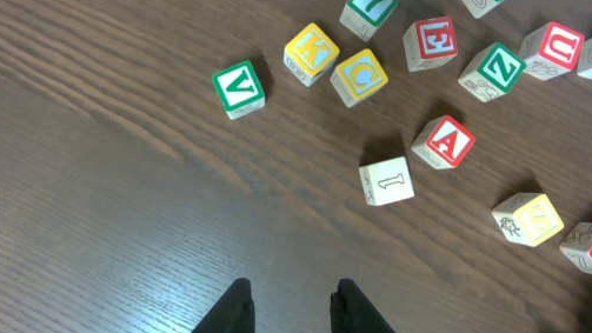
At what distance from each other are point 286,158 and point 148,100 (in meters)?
0.12

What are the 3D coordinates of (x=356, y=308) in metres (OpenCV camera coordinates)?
(0.012, 0.029, 0.078)

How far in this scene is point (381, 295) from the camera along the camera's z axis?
303 millimetres

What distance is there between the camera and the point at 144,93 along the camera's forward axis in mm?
299

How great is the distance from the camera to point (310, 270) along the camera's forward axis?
0.30 meters

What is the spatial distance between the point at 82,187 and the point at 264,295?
6.45 inches

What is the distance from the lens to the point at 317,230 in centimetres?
30.2

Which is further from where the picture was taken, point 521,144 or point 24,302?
point 521,144

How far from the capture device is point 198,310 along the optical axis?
0.29m

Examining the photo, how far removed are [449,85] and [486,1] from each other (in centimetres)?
6.9

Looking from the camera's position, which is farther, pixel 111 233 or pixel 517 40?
pixel 517 40

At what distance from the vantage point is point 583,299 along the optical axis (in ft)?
1.03

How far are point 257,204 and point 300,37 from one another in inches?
5.14

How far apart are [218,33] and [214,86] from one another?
0.04 metres

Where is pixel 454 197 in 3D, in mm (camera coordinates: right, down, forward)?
(129, 25, 311)

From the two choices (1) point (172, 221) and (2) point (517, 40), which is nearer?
(1) point (172, 221)

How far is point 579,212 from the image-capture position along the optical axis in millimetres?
318

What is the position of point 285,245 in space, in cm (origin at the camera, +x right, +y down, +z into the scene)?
(-0.8, 6.2, 30.0)

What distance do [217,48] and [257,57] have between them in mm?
33

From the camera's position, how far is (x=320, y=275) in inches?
11.84

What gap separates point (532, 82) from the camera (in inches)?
12.65
